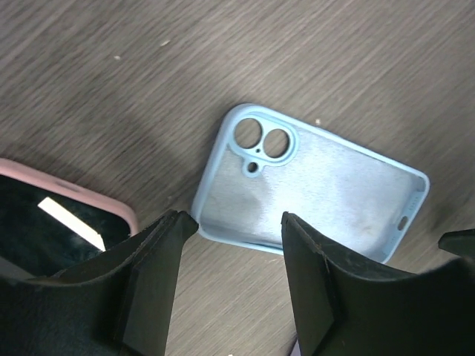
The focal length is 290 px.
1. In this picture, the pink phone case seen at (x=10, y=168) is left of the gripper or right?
left
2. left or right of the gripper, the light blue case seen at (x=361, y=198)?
right
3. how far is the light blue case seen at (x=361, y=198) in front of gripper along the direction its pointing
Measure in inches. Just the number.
1.2
